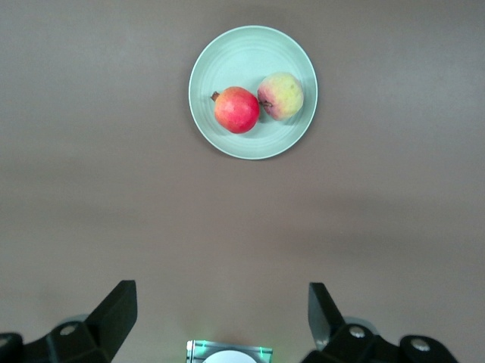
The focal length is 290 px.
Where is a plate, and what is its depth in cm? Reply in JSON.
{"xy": [248, 53], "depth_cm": 51.6}
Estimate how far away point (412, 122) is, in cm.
53.9
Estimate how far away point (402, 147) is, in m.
0.550
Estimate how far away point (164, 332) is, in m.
0.650
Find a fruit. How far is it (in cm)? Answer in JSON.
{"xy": [280, 92], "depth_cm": 46.5}
